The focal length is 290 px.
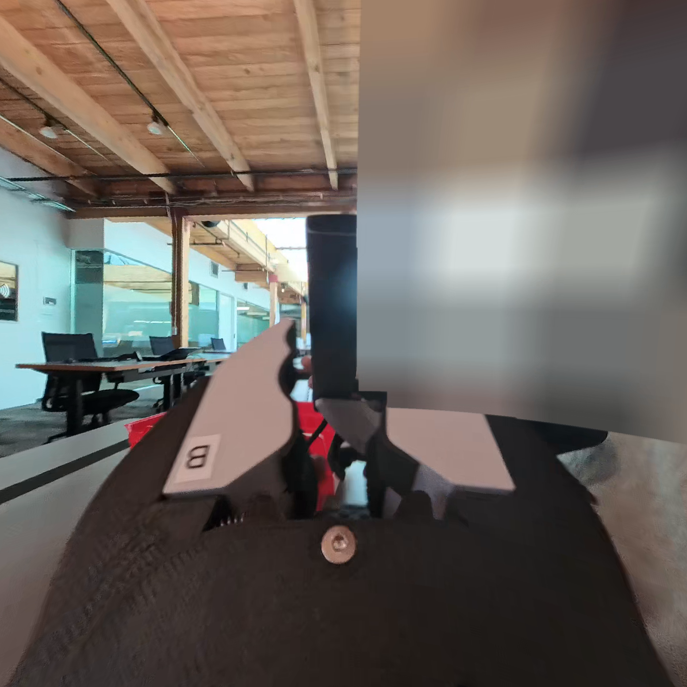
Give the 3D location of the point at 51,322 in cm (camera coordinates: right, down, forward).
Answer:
(-449.6, -33.0, 448.4)

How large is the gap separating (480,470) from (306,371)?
0.317m

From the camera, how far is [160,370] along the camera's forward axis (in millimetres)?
2617

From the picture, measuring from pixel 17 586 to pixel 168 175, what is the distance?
14.768 ft

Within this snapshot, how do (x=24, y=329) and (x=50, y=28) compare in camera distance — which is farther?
(x=24, y=329)

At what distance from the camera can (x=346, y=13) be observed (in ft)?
7.388

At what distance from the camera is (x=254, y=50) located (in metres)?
2.530

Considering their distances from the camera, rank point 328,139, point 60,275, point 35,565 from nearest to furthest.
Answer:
1. point 35,565
2. point 328,139
3. point 60,275

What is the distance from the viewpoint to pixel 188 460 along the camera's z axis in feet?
0.220

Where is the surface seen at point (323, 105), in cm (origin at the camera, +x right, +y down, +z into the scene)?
(-19.7, -226.5, 278.8)

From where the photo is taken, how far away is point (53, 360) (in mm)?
2428

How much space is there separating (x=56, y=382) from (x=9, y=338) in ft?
9.180

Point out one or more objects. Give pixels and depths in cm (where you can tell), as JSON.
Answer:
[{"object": "hub", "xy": [331, 306], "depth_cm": 10.2}, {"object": "grey table", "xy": [48, 485], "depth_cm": 44.3}, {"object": "red bin", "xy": [143, 428]}]

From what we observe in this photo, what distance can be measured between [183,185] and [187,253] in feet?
3.378

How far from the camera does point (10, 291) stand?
3.950 m

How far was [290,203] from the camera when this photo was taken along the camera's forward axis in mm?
4490

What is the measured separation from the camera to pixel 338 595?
0.144 feet

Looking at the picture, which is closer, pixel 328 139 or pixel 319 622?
pixel 319 622
